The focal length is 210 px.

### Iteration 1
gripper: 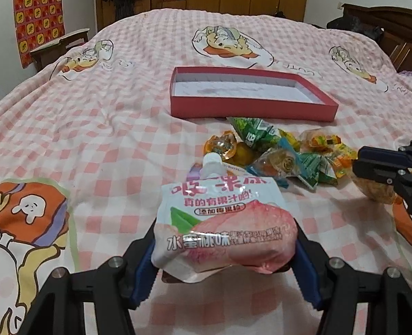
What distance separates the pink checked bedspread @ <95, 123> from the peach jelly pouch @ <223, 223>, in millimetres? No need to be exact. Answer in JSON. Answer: {"result_mm": 280}

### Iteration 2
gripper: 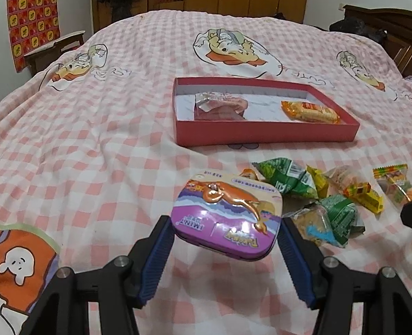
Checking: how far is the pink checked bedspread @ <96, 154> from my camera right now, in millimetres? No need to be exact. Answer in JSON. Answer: {"result_mm": 241}
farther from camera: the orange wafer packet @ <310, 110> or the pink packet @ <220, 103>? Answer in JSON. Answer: {"result": "orange wafer packet"}
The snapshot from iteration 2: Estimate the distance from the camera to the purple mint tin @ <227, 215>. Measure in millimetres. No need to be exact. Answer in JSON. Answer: {"result_mm": 107}
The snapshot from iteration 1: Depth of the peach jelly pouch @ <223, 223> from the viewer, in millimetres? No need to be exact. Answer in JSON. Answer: {"result_mm": 94}

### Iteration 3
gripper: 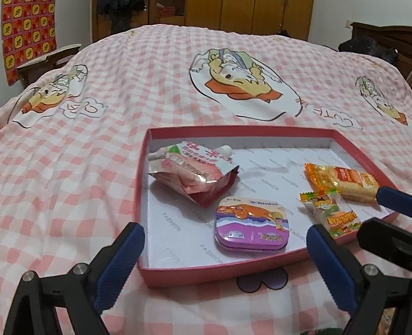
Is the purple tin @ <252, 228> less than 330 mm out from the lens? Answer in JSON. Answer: {"result": true}
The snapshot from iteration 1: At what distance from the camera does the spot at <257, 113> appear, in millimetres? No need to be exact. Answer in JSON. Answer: {"result_mm": 302}
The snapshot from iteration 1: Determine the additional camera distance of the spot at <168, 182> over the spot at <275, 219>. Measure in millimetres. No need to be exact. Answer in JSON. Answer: {"result_mm": 91}
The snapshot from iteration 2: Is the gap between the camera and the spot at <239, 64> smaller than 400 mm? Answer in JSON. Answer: {"result": false}
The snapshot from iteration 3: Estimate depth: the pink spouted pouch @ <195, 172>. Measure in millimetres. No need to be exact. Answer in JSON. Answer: {"result_mm": 177}
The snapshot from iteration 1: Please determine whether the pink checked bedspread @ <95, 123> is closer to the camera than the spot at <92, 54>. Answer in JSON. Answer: {"result": true}
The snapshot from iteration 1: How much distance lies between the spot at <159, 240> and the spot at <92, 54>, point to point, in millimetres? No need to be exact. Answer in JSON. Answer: {"result_mm": 825}
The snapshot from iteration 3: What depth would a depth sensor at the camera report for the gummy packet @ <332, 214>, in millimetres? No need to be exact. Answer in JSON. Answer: {"result_mm": 161}
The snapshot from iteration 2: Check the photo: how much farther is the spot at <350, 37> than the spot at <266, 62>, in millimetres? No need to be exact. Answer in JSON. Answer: {"result_mm": 239}
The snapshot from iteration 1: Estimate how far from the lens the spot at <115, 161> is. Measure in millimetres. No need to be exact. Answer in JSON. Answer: {"result_mm": 200}
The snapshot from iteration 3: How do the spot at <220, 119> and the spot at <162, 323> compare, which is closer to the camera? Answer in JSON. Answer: {"result": "spot at <162, 323>"}
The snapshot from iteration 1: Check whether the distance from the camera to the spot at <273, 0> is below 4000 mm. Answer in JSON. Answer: {"result": true}
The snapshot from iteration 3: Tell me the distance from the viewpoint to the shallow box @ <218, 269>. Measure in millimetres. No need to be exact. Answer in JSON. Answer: {"result_mm": 116}
